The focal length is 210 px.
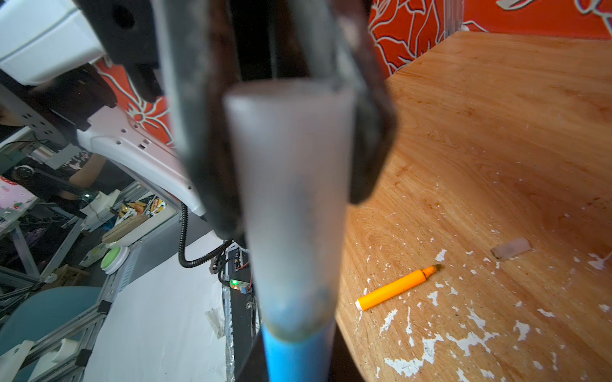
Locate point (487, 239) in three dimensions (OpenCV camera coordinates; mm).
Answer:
(253, 69, 287)

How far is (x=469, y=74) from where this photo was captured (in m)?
0.500

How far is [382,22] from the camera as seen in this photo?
0.617 m

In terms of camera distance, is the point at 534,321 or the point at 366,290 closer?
the point at 534,321

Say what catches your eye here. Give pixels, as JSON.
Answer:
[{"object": "blue pen", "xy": [295, 357]}]

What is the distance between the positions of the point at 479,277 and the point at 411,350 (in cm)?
11.9

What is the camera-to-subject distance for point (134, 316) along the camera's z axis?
51.0cm

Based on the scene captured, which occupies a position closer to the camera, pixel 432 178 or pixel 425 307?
pixel 425 307

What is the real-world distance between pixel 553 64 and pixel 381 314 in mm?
550

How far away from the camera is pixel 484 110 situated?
1.371 feet

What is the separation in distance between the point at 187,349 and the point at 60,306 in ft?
3.239

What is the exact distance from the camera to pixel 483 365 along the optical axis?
8.73 inches

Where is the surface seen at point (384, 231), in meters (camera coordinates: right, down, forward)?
(0.143, 0.075, 0.360)

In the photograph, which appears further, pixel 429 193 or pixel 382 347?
pixel 429 193

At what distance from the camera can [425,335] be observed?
0.256m

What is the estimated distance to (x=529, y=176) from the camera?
311 mm

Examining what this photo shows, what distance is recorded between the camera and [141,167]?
31.3cm

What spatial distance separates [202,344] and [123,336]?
253mm
